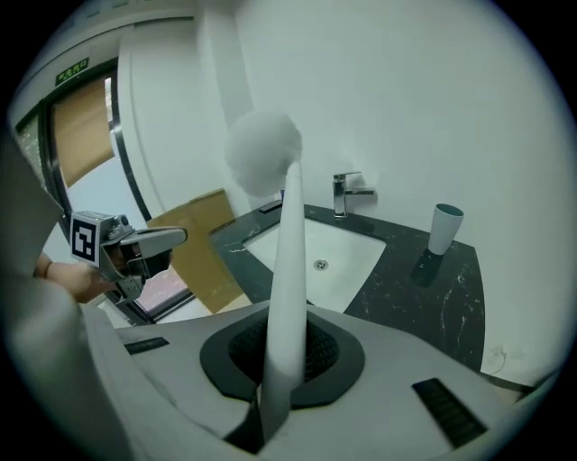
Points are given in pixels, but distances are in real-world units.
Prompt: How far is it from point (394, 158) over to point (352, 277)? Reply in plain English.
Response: It comes to 16.5 in.

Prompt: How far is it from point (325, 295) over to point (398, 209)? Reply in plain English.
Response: It comes to 16.9 in.

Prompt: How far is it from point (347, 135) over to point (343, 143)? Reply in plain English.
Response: It comes to 1.4 in.

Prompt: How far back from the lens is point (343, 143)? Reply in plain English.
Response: Somewhere near 18.5 in.

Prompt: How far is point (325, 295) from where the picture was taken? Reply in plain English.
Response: Roughly 12.1 in.

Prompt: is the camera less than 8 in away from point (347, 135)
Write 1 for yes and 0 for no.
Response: 0

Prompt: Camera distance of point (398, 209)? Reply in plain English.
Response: The depth is 17.0 in.

